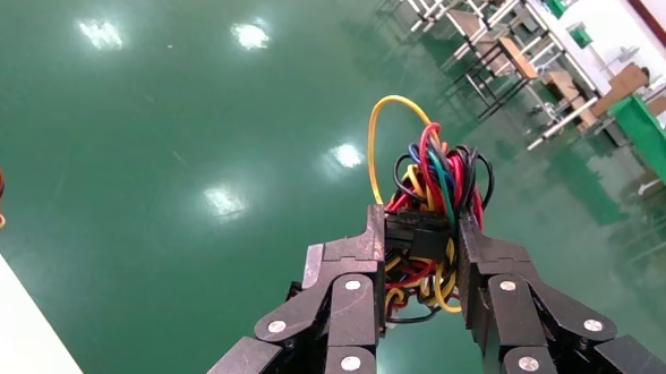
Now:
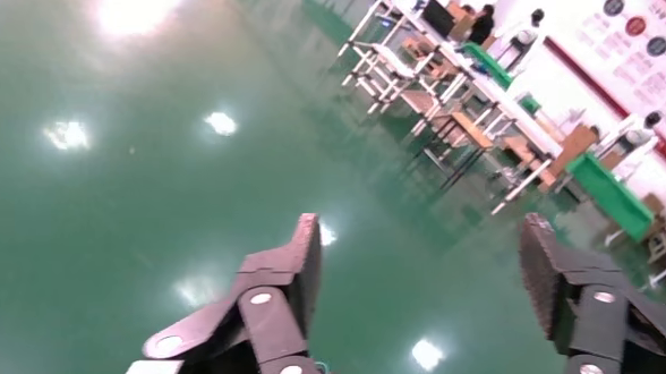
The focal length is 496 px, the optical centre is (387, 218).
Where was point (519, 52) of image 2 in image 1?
out of view
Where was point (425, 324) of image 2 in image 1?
hidden
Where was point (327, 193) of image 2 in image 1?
[363, 110]
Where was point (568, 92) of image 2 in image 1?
[623, 27]
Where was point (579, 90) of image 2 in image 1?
[634, 26]
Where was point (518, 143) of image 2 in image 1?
[562, 78]
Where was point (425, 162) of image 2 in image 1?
[465, 89]
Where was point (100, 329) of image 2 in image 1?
[136, 222]
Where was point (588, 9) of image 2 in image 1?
out of view
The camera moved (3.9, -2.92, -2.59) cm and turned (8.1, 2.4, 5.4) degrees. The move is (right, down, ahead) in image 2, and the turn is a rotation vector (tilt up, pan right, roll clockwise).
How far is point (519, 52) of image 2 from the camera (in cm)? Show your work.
Match in image 1: out of view, so can't triangulate
Estimated depth ≈ 360.5 cm
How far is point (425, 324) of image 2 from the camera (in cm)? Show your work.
Match in image 1: hidden, so can't triangulate
Estimated depth ≈ 170.0 cm
